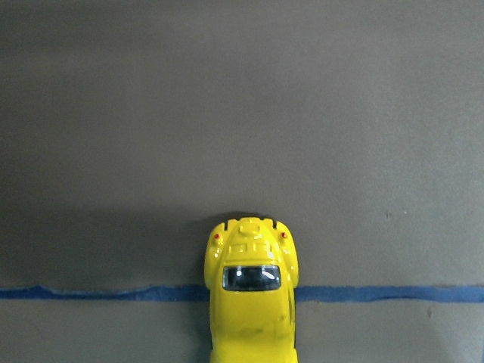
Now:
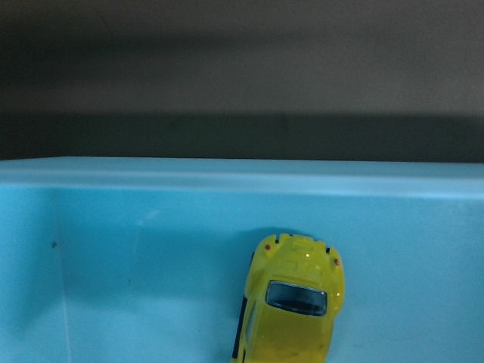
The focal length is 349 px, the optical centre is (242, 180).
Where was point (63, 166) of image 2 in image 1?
out of view
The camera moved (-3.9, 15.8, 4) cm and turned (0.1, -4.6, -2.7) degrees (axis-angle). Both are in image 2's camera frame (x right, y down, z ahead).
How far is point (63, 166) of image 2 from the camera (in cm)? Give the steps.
In image 1: out of view, so can't triangulate
Depth ≈ 17.1 cm
